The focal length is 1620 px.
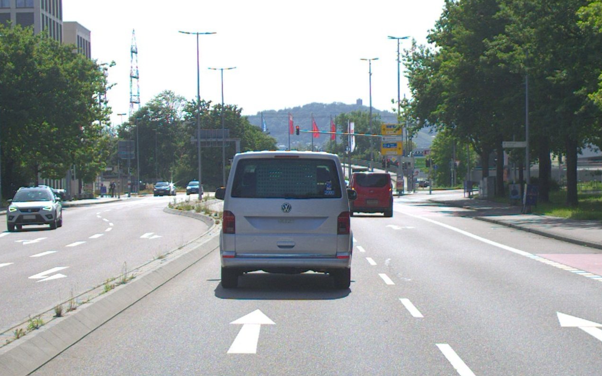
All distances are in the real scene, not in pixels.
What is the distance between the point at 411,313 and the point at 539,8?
148 feet

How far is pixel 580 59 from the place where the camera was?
6172cm

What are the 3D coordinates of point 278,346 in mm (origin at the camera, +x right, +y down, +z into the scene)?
(-209, 1480, 15216)

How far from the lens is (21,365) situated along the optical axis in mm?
12287

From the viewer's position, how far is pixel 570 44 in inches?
2436

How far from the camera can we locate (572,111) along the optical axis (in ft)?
228

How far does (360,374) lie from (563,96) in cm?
6014

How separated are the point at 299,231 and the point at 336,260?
64 centimetres

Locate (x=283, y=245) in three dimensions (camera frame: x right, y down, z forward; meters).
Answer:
(-0.24, 0.76, 21.58)

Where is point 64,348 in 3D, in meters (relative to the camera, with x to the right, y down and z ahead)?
(-2.06, 1.39, 14.14)

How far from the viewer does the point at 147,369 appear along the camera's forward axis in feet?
43.3

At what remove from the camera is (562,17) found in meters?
62.1

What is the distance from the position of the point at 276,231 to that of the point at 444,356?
7.17m

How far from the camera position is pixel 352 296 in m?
22.1

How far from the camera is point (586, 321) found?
18.4 metres

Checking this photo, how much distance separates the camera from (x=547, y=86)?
7248 cm
